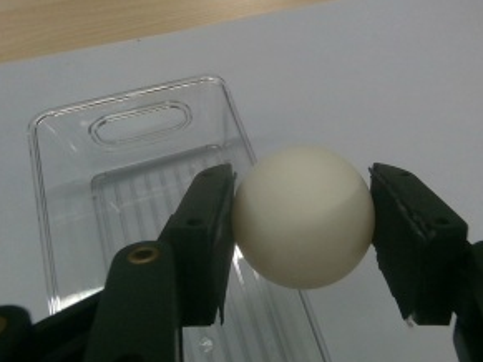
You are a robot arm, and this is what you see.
[INFO] the white ball - width: 0.04 m.
[INFO] the white ball distance from lens: 0.09 m.
